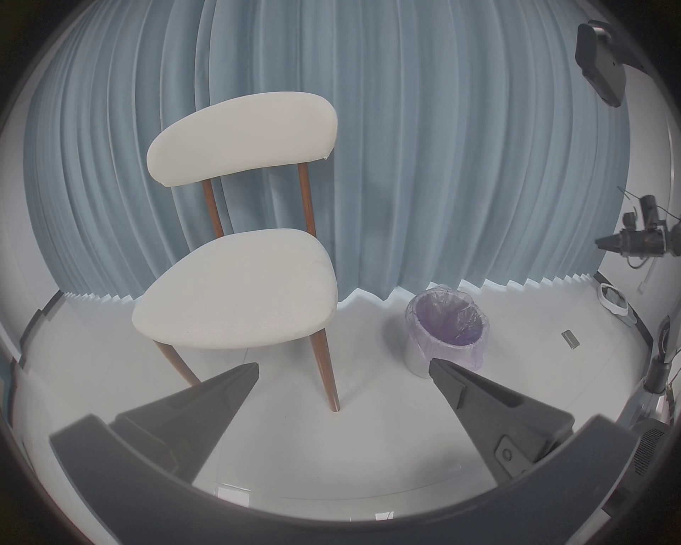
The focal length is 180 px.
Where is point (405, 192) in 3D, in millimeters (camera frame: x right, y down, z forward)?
(231, -287, 602)

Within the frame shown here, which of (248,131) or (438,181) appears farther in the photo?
(438,181)

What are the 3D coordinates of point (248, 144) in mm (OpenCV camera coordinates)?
(-223, -308, 358)

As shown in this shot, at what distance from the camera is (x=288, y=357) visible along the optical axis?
63.8cm

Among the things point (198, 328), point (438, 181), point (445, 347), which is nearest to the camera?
point (198, 328)

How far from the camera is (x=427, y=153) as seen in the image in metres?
0.53

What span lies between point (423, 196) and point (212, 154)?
682 millimetres

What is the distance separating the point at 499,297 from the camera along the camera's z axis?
0.83 m

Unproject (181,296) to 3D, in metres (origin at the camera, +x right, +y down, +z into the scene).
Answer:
(-0.278, 0.042, 0.255)

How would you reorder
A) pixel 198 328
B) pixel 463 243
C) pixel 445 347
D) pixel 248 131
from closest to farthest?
1. pixel 198 328
2. pixel 248 131
3. pixel 445 347
4. pixel 463 243

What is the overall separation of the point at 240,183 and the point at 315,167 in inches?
10.06

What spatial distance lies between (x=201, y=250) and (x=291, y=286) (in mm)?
316

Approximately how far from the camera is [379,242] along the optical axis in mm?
710

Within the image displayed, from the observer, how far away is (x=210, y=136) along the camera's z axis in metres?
0.32

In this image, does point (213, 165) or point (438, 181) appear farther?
point (438, 181)

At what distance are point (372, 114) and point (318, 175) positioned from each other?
0.885 ft

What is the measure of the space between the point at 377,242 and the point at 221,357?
2.537ft

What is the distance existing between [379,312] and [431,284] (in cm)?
34.8

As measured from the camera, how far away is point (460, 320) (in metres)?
0.50

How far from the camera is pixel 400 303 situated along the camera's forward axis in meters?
0.86

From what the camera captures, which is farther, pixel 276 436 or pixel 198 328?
pixel 276 436

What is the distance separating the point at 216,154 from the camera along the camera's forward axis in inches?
13.91

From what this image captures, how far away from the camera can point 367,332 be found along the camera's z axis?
28.64 inches
